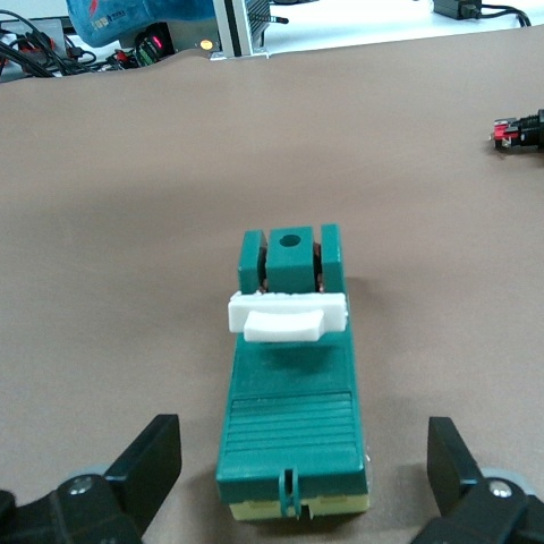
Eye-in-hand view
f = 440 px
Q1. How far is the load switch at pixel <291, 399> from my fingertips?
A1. approximately 0.034 m

